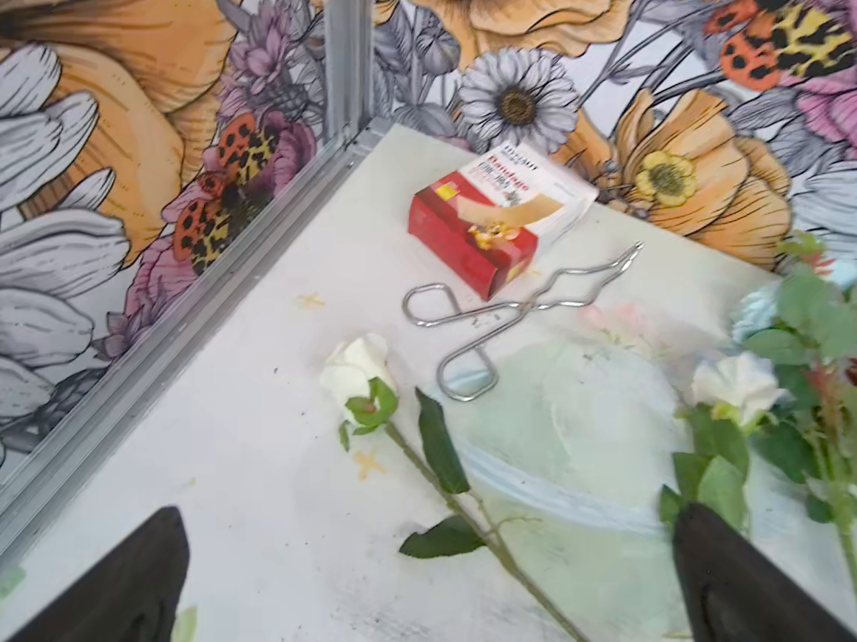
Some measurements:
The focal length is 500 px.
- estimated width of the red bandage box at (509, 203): 10.5 centimetres.
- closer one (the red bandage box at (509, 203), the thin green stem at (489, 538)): The thin green stem.
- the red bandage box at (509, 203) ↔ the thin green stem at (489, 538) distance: 25.3 centimetres.
